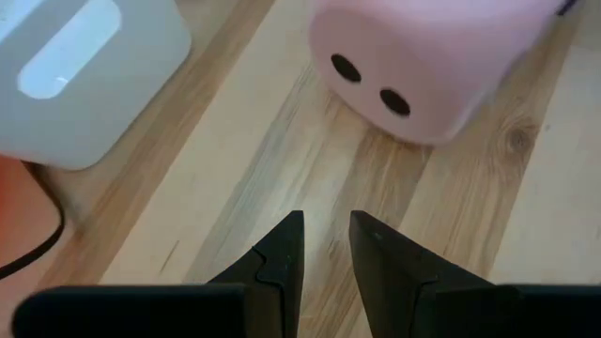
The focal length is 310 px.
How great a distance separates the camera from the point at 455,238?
5.68 inches

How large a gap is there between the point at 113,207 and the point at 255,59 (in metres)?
0.13

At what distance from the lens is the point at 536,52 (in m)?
0.17

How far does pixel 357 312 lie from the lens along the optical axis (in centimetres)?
14.1

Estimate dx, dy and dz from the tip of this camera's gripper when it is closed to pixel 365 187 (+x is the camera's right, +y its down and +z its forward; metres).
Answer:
(0.023, -0.011, 0.050)

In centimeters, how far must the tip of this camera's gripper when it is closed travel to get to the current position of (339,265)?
4.8

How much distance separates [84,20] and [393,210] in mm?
172

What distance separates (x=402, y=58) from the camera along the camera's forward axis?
0.11 metres

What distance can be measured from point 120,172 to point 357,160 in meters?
0.14

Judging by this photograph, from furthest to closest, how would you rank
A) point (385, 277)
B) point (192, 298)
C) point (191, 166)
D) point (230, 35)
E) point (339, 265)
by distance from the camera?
point (230, 35), point (191, 166), point (339, 265), point (385, 277), point (192, 298)

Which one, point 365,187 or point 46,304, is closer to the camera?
point 46,304

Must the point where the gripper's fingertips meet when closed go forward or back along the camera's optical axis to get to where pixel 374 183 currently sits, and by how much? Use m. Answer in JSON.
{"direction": "forward", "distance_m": 0.050}

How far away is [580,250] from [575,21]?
5.07 inches

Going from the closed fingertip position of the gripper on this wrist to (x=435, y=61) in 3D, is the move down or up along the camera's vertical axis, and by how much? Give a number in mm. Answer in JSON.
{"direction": "up", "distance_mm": 56}

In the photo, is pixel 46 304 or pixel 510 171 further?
pixel 510 171

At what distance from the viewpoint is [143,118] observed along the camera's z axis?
0.20 metres

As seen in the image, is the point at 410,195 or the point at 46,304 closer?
the point at 46,304

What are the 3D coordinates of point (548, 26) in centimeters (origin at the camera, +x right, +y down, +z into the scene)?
(14.1, -8.3, 17.1)

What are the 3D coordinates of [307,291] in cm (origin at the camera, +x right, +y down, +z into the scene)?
(0.2, 5.8, 14.8)

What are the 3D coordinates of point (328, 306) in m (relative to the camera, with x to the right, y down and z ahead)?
(0.012, 0.064, 0.144)

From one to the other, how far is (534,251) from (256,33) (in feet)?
0.66

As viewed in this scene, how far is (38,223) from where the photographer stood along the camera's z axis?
0.599 feet

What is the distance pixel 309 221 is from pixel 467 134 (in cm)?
9.5

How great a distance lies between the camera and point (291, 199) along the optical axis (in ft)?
0.54

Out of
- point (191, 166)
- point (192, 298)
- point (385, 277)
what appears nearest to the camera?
point (192, 298)

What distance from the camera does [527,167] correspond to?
14.9 centimetres

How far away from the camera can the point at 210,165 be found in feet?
0.58
